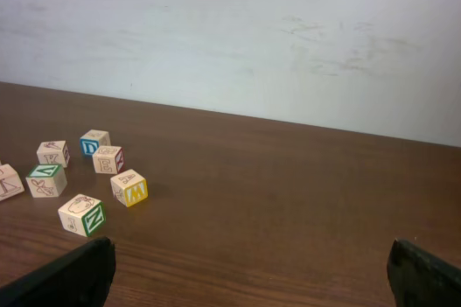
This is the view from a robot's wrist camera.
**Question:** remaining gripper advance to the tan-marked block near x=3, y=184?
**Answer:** Approximately 0.214 metres.

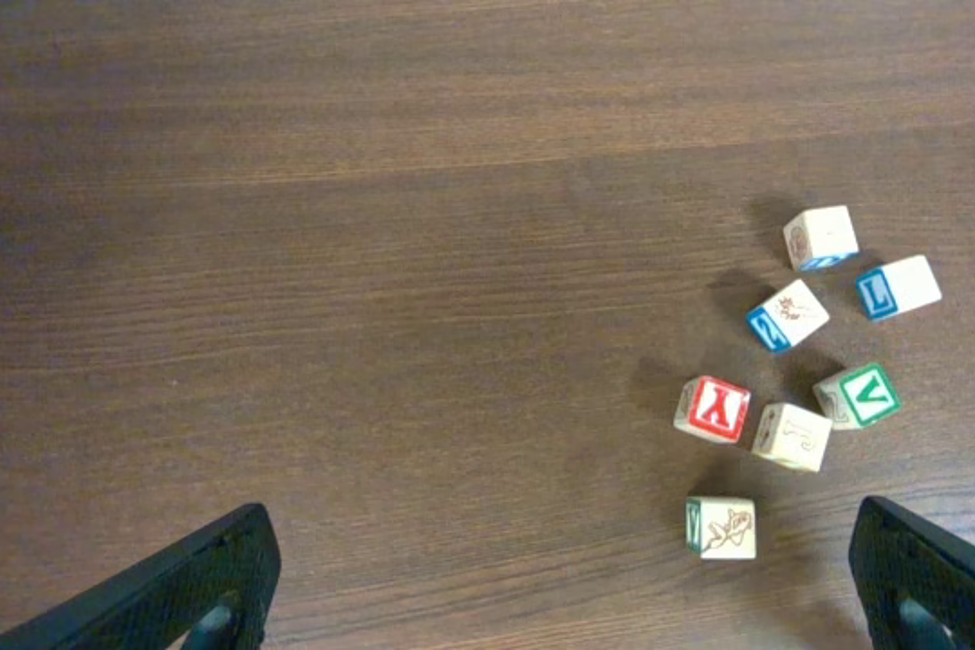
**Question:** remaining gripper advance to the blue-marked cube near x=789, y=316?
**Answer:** Approximately 0.243 metres.

